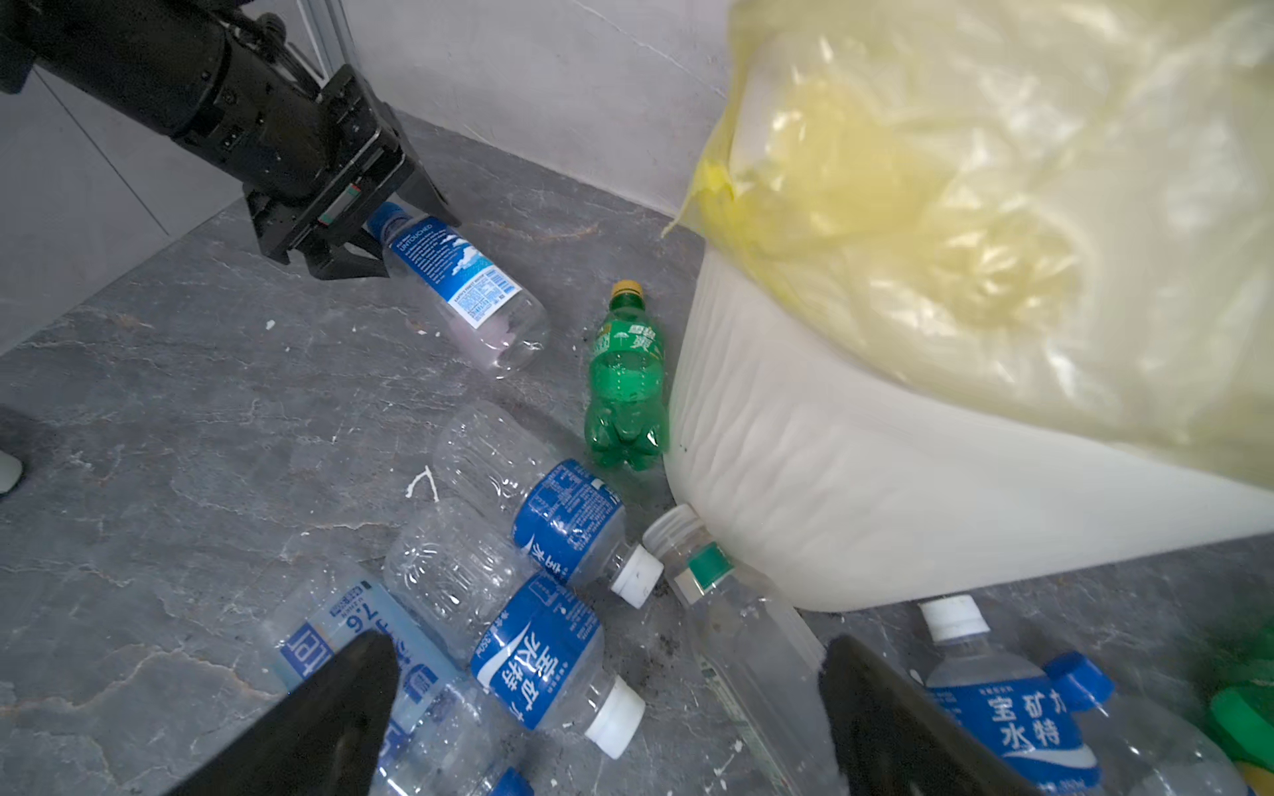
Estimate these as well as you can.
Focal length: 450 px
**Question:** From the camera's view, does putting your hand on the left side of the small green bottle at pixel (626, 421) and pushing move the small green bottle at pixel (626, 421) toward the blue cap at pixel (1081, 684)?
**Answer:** Yes

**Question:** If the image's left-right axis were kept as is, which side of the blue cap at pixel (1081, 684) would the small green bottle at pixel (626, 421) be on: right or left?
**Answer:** Left

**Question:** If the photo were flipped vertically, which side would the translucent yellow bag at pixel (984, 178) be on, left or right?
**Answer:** Right

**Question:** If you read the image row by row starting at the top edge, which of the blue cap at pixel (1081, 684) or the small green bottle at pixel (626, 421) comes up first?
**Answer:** The small green bottle

